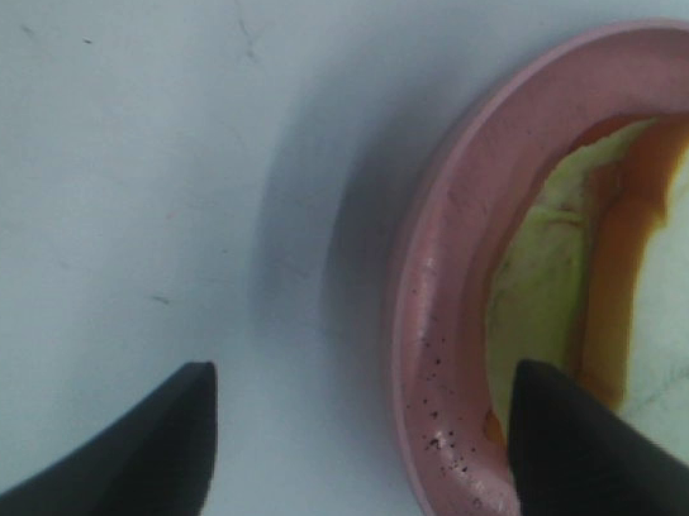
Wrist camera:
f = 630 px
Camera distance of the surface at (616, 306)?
188 mm
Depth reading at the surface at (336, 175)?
205 mm
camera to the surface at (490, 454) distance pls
229 mm
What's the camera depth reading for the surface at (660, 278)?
187 mm
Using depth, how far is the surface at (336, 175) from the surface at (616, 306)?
95 mm
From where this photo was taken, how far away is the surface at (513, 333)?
210 mm
